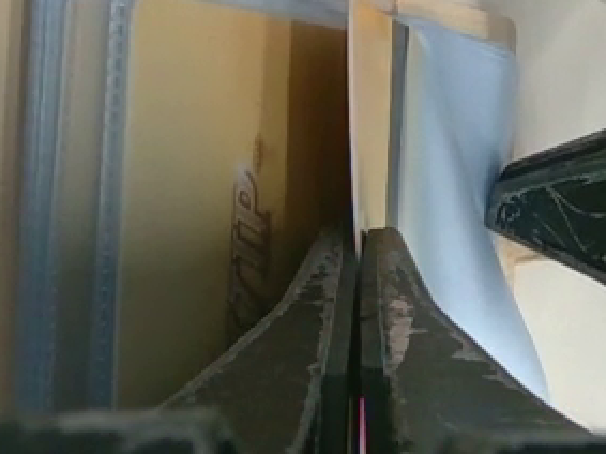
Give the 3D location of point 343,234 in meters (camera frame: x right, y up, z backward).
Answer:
(0.006, -0.001, -0.139)

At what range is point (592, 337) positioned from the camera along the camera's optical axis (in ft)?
0.98

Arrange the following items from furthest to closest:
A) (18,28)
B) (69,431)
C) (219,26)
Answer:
(219,26) > (18,28) > (69,431)

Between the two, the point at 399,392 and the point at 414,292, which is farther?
the point at 414,292

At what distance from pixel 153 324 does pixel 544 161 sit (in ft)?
0.35

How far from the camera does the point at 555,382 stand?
273 mm

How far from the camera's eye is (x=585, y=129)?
0.28 metres

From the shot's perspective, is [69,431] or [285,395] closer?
[69,431]

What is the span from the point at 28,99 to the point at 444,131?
99mm

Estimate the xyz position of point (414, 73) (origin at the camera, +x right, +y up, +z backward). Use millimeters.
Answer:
(22, 30, -177)

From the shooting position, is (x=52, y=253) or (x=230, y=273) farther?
(x=230, y=273)

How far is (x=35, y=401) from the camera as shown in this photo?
11.6cm

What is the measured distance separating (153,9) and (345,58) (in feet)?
0.14

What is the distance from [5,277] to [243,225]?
0.04 meters

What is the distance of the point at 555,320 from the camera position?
10.60 inches

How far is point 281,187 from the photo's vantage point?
0.15 meters

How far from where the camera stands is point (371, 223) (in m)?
0.16

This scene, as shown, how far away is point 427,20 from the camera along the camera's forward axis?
0.18 m

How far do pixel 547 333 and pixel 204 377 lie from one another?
7.50 inches

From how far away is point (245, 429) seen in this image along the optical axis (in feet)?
0.25

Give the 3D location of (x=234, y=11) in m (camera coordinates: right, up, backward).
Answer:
(-0.010, 0.032, -0.136)

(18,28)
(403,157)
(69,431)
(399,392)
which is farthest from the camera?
(403,157)
